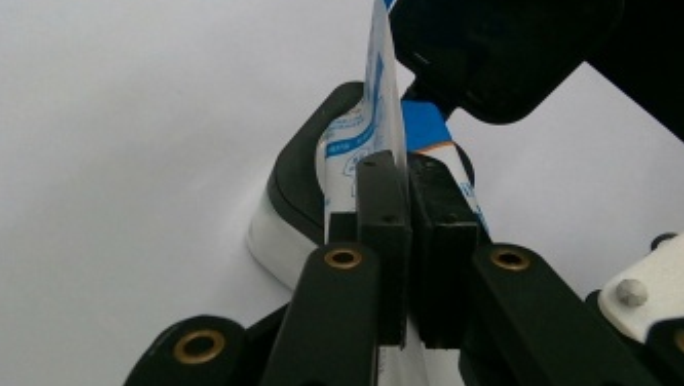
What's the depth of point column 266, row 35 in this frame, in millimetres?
298 millimetres
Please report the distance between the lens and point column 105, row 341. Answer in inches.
7.6 inches
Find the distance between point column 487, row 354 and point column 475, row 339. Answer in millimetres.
4 millimetres
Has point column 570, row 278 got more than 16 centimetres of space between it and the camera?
Yes
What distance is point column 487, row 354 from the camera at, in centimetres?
7.2 centimetres
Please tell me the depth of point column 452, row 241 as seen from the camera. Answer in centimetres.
7.9 centimetres
